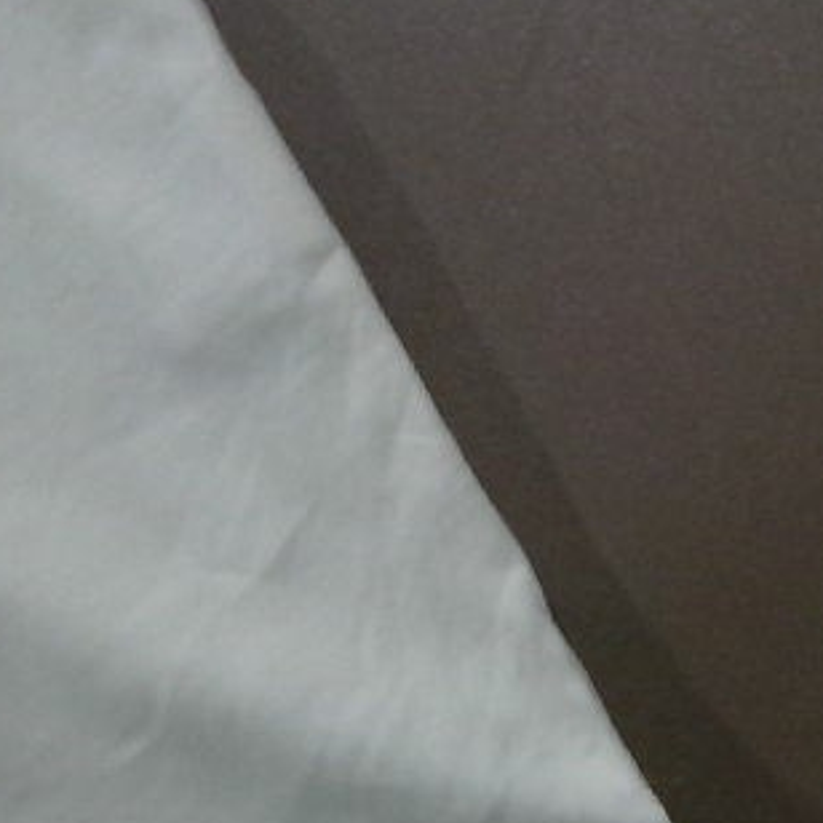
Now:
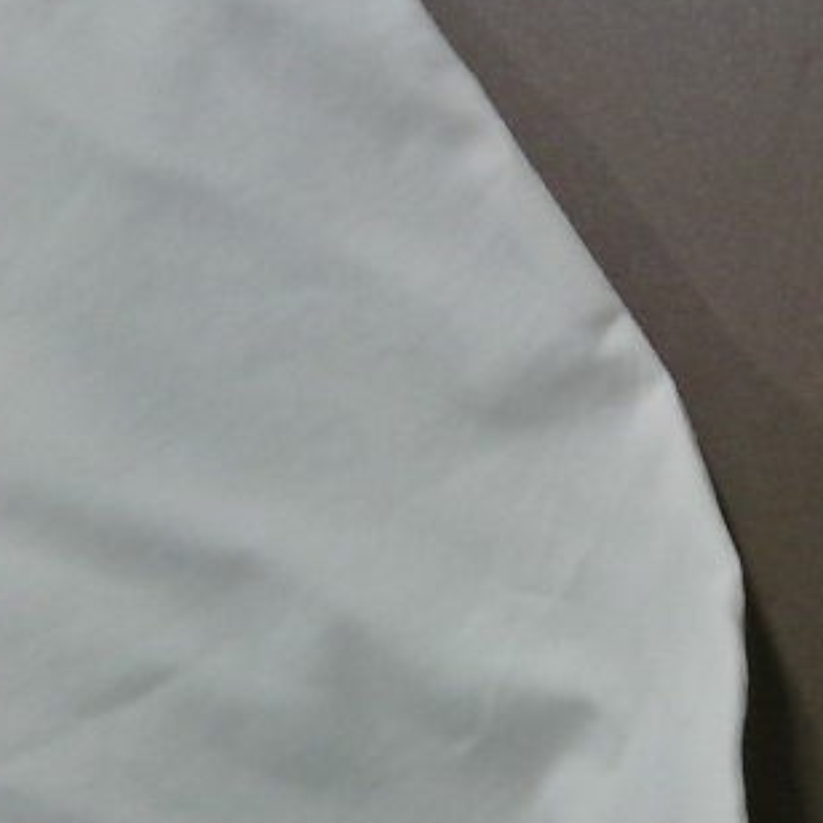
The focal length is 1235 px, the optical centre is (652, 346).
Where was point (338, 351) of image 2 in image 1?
[9, 284]
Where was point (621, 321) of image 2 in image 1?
[337, 257]
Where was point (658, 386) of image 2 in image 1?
[377, 328]
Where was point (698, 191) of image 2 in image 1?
[438, 109]
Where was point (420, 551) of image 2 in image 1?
[93, 519]
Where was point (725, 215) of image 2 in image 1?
[467, 137]
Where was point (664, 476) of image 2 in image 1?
[379, 434]
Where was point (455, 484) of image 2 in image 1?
[138, 441]
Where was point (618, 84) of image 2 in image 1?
out of view
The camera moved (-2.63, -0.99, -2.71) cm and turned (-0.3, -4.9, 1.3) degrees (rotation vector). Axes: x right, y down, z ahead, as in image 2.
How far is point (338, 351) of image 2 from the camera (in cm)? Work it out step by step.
In image 1: (9, 284)
Lens distortion: small
With the camera's turn undone = (9, 284) rotated by (0.3, 4.9, -1.3) degrees = (136, 293)
Disparity in x = 136 - 338 = -202 px
Pixels from centre = 136 - 652 = -516 px
Depth = (focal length * move right - pixels from centre * move ahead) / disparity = (1235 * (-2.63) - (-516) * (-2.71)) / (-202) = (-3248.05 - 1398.36) / (-202) = -4646.41 / (-202) = 23.0 cm
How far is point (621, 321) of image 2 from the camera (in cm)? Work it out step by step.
In image 1: (337, 257)
Lens distortion: small
With the camera's turn undone = (337, 257) rotated by (0.3, 4.9, -1.3) degrees = (445, 258)
Disparity in x = 445 - 621 = -176 px
Pixels from centre = 445 - 652 = -207 px
Depth = (focal length * move right - pixels from centre * move ahead) / disparity = (1235 * (-2.63) - (-207) * (-2.71)) / (-176) = (-3248.05 - 560.97) / (-176) = -3809.02 / (-176) = 21.6 cm
